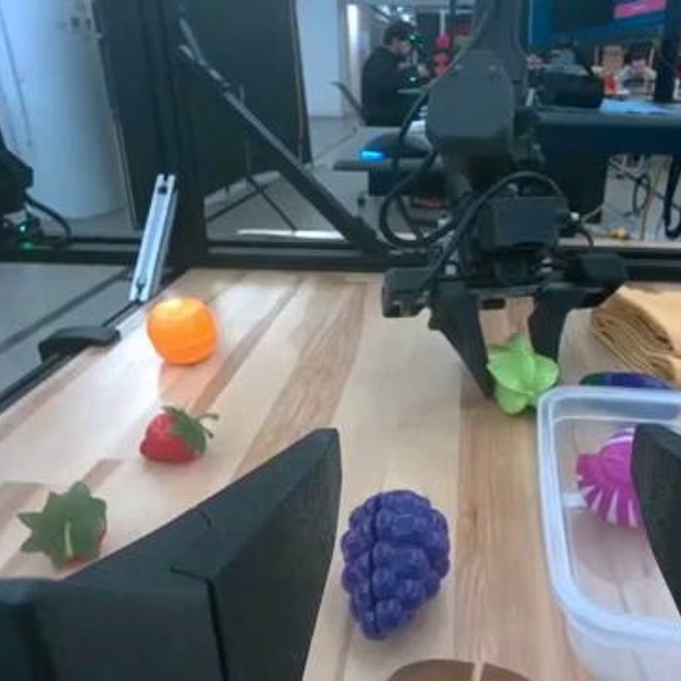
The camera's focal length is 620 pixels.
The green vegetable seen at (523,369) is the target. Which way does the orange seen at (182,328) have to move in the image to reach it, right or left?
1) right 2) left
1

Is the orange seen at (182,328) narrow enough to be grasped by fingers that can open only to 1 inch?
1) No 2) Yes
1

